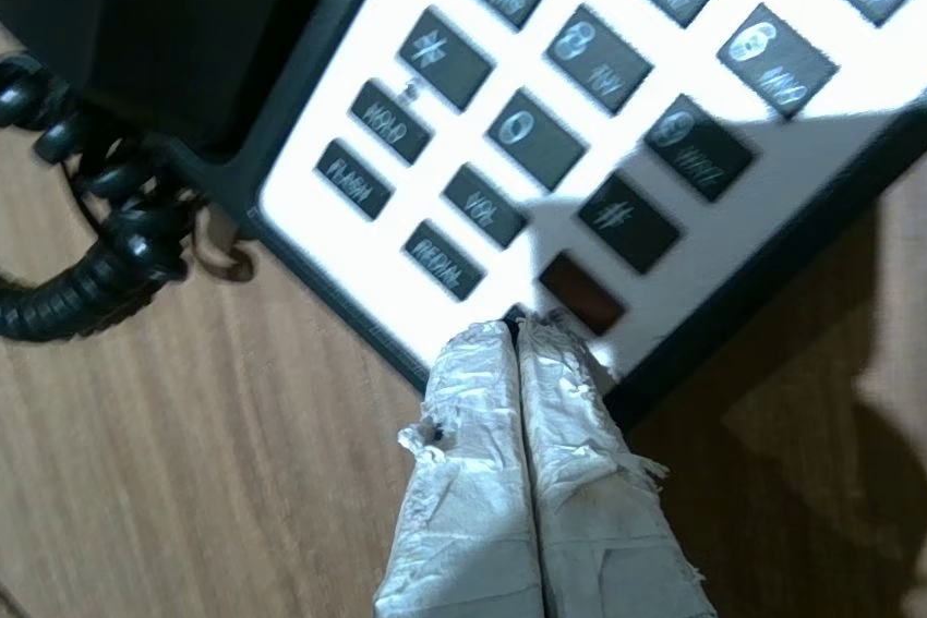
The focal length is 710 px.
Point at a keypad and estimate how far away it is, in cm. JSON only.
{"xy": [587, 50], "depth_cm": 10.5}
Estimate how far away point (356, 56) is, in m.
0.119
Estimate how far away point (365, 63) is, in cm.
11.9
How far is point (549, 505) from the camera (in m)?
0.088
